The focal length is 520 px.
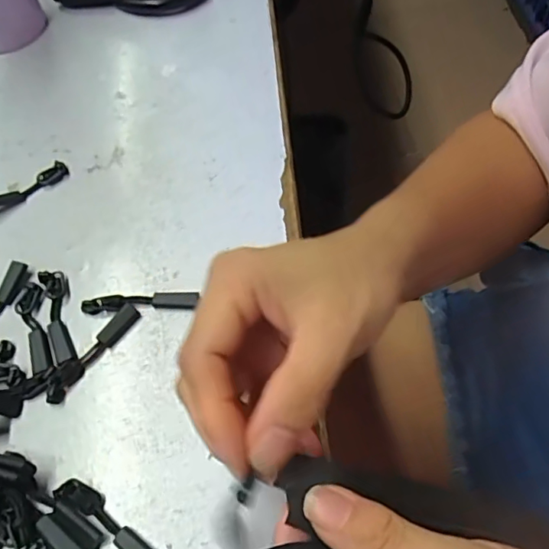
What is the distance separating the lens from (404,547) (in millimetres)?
163

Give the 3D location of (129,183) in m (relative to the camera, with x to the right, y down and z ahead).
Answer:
(-0.088, -0.055, 0.316)

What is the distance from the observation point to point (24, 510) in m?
0.218

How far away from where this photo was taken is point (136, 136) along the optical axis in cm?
33.9

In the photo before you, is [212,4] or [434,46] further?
[434,46]

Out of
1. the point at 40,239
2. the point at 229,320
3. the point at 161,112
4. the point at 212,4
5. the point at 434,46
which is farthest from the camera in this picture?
the point at 434,46

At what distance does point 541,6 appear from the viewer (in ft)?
4.758

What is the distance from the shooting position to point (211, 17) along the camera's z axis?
399 mm

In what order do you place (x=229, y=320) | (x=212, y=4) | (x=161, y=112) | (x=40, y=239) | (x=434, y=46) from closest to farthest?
(x=229, y=320), (x=40, y=239), (x=161, y=112), (x=212, y=4), (x=434, y=46)

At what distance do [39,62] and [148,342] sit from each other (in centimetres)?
24.5

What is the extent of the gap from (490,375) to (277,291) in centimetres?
22.8

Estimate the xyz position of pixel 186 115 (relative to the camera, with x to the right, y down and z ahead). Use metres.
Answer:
(-0.058, -0.105, 0.345)

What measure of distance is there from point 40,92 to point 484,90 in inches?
67.22

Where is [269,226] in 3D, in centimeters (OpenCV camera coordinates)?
(-0.3, -2.7, 29.7)

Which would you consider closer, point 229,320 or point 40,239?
point 229,320

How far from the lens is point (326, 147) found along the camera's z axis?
0.685 meters

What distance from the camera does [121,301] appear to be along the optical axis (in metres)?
0.272

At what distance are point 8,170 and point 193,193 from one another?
0.394 feet

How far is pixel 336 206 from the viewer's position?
73.7 centimetres

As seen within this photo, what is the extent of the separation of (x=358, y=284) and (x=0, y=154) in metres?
0.262

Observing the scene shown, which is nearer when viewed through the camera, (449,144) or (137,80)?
(449,144)

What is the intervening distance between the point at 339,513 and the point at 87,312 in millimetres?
164

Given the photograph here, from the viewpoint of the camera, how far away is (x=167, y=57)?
374 millimetres
